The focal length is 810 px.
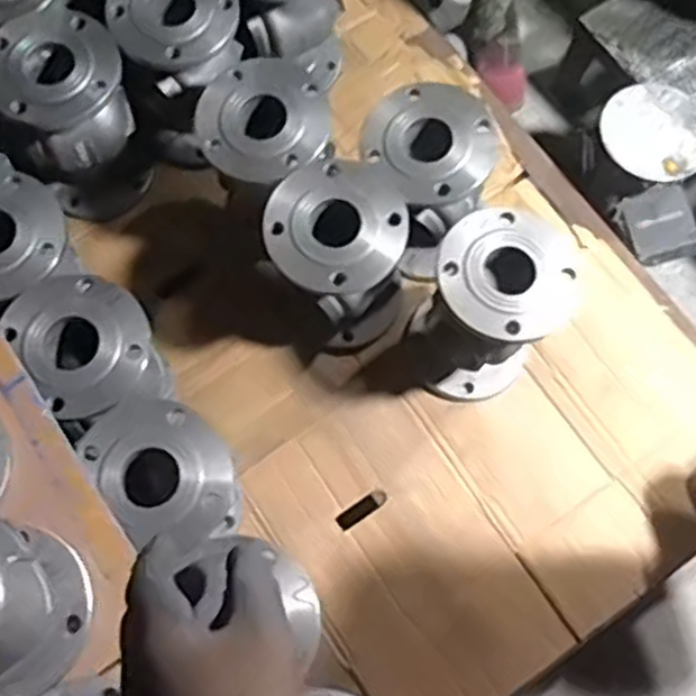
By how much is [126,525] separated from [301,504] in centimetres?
33.7

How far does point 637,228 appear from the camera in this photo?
4.307 ft

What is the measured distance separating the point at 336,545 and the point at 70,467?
41.7 cm

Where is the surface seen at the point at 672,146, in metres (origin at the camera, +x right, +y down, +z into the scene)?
(0.504, -0.313, 1.256)

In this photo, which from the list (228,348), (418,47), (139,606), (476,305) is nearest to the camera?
(139,606)

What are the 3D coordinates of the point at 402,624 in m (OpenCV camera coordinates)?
(0.075, 0.382, 1.133)

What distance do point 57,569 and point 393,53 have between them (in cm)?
99.8

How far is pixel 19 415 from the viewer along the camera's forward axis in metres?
0.911

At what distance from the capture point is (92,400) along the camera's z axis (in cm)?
94.4

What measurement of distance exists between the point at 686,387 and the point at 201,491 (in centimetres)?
75.9

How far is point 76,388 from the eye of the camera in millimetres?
938

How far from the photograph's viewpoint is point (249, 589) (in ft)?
1.445

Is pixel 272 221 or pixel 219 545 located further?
pixel 272 221

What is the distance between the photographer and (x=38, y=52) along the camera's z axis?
3.475 ft

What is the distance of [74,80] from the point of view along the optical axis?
1065mm

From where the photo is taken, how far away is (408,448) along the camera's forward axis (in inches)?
47.78

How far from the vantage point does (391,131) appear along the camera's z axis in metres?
1.042

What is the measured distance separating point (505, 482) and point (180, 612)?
84.4cm

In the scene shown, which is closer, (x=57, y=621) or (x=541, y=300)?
(x=57, y=621)

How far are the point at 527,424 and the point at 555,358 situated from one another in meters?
0.114

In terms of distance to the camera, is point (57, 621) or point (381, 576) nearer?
point (57, 621)

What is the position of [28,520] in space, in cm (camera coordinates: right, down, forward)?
(-33.8, 18.2, 86.4)

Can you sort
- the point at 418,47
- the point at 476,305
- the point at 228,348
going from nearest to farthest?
1. the point at 476,305
2. the point at 228,348
3. the point at 418,47
